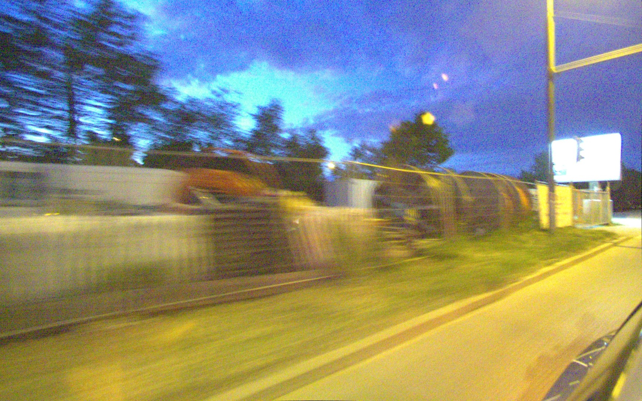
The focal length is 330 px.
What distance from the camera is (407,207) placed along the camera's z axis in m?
9.55

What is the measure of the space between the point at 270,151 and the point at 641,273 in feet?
51.5

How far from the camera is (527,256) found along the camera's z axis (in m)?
7.38

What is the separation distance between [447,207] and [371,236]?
8.19ft

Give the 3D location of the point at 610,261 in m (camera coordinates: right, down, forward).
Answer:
(6.88, 1.46, 7.78)

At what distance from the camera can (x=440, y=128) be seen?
86.5 ft

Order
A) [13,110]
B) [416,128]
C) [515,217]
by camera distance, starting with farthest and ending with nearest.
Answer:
[416,128]
[13,110]
[515,217]

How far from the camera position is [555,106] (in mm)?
11864

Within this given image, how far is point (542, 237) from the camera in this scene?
9.66m

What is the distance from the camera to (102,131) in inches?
556

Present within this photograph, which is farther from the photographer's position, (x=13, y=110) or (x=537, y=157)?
(x=537, y=157)

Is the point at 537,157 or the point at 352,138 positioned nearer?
the point at 352,138

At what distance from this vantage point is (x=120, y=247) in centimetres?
410

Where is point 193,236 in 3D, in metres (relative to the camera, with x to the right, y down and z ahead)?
(-1.84, 0.56, 4.94)

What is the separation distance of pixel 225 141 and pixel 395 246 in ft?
48.8

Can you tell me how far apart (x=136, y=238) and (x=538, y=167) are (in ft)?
175

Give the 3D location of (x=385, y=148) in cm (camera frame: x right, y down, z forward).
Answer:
(536, -358, 2580)

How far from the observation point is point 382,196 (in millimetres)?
10253

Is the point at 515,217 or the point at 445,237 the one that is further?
the point at 515,217

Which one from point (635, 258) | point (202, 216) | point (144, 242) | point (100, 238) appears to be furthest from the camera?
point (635, 258)

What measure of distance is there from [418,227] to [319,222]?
3183 millimetres

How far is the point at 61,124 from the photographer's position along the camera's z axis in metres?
14.0

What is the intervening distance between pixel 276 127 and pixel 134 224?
1568 cm
